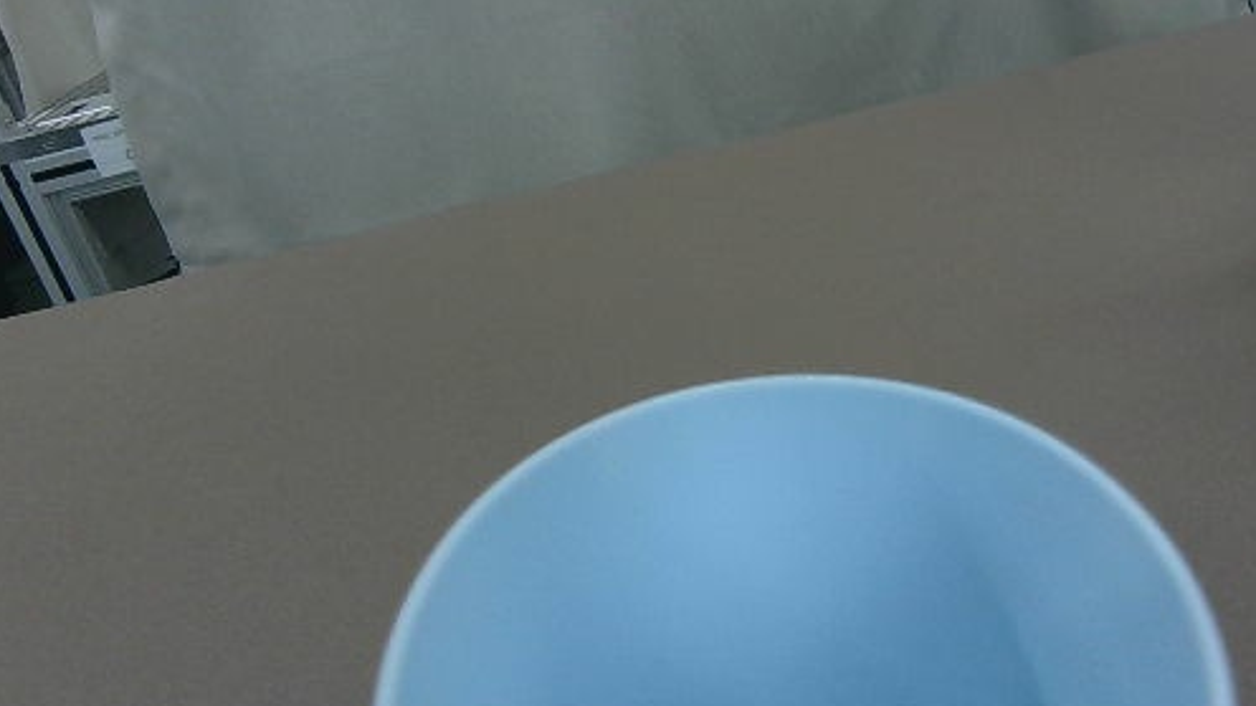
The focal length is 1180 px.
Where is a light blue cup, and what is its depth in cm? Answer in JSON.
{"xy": [768, 598], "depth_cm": 15.7}
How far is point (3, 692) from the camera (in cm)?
28.0
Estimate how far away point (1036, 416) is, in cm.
28.6
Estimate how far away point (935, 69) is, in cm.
112.1
